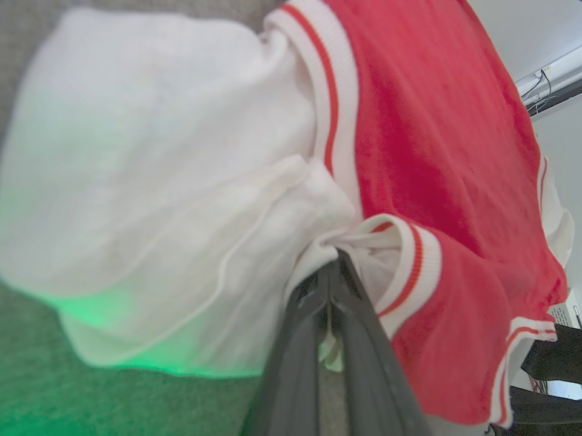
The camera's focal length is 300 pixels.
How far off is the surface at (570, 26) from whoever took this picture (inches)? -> 31.4 inches
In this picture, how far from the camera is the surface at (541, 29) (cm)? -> 78.6 centimetres
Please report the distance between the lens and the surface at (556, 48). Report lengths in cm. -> 91.7 centimetres
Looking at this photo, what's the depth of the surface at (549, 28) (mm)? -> 791 millimetres
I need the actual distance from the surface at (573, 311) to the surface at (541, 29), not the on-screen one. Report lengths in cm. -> 93.7 centimetres
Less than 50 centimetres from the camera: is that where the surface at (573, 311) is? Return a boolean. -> false
